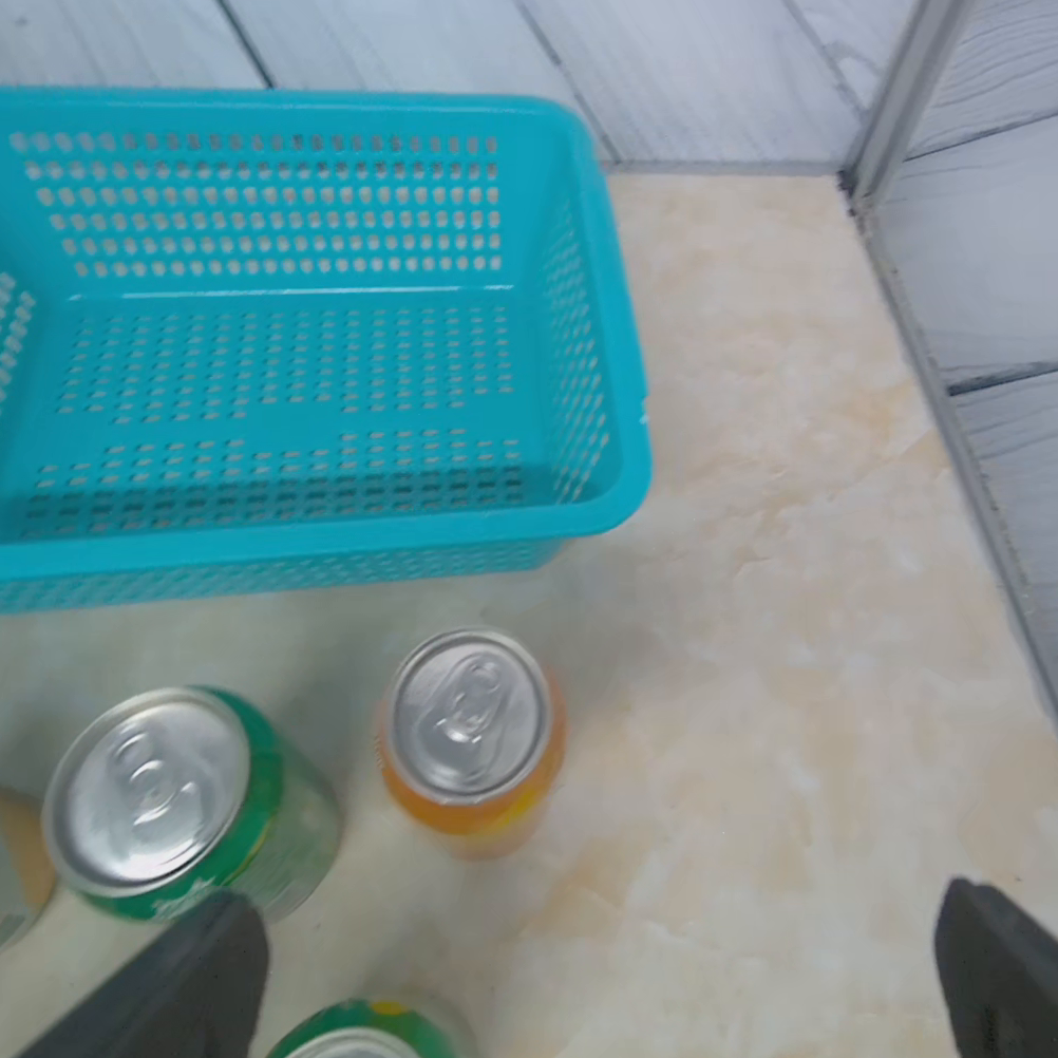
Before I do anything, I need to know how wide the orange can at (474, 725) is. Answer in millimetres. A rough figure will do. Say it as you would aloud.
fifty-nine millimetres
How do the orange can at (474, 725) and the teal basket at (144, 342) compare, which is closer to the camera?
the orange can
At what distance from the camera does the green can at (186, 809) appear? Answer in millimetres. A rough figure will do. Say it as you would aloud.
two hundred four millimetres
